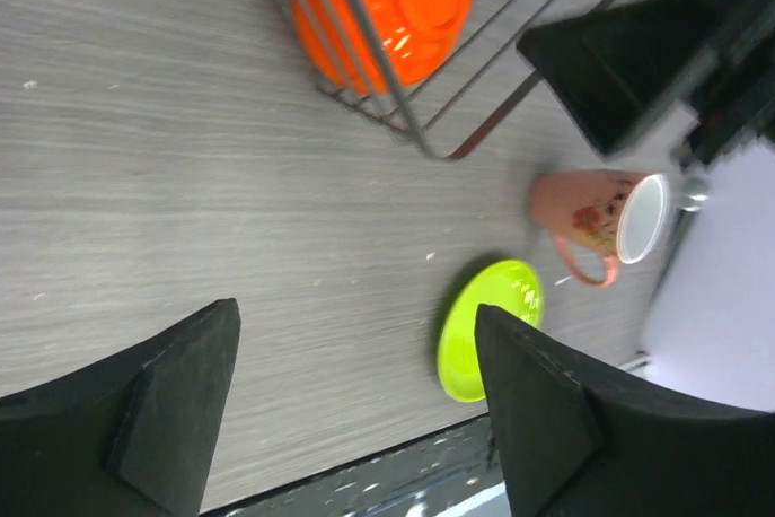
Which lies at a greater distance from the gripper's fingertips, the rack at 411,128 or the orange bowl at 417,3? Answer in JSON. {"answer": "orange bowl"}
Thinking about the salmon-pink mug, would the rack at 411,128 need to go farther away from the camera or closer to the camera to end up in the same spot? Answer in JSON. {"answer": "farther"}
Relative to the rack at 411,128, is the salmon-pink mug up or down in the image? Answer in JSON. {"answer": "down"}
Are the gripper's fingertips right or left of the salmon-pink mug from this viewpoint? Answer in JSON. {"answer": "left"}
